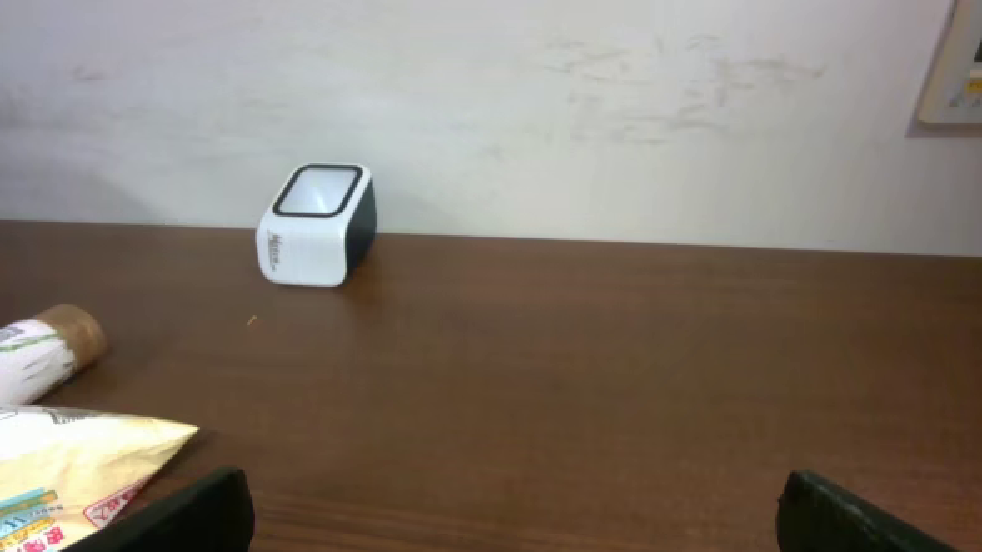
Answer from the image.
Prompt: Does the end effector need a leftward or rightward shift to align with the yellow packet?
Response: left

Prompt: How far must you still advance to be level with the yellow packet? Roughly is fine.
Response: approximately 13 centimetres

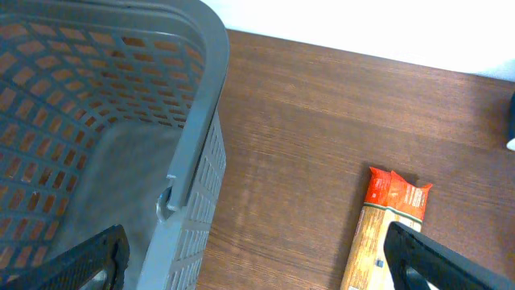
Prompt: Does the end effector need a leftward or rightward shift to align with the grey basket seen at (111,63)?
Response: left

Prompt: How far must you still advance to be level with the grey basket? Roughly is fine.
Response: approximately 25 centimetres

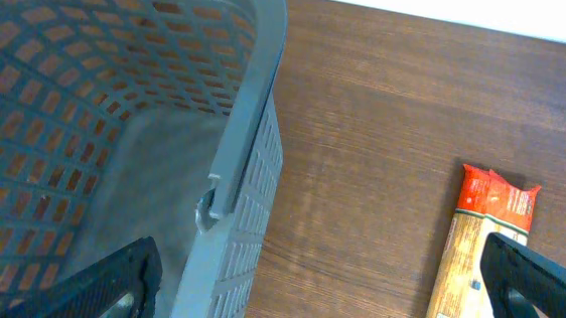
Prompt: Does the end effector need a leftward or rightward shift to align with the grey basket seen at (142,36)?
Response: left

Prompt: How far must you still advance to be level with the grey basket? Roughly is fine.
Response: approximately 26 centimetres

